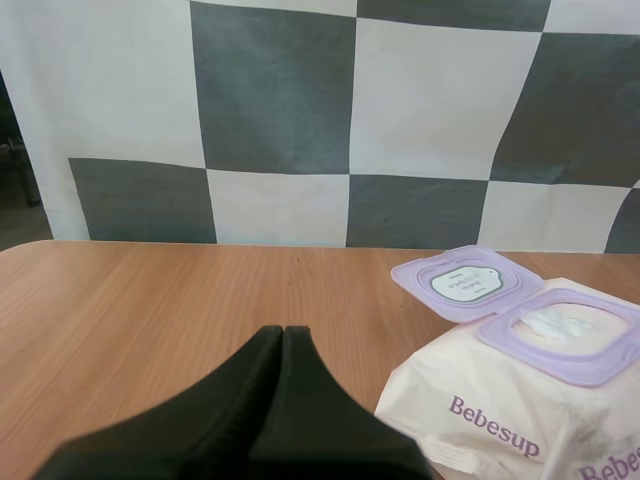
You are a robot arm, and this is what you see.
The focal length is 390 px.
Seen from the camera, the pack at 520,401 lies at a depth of 189 millimeters.
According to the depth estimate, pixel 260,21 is 351 millimeters from the camera.
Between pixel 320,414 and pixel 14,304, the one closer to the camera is pixel 320,414.
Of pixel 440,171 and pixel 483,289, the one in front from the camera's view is pixel 483,289.
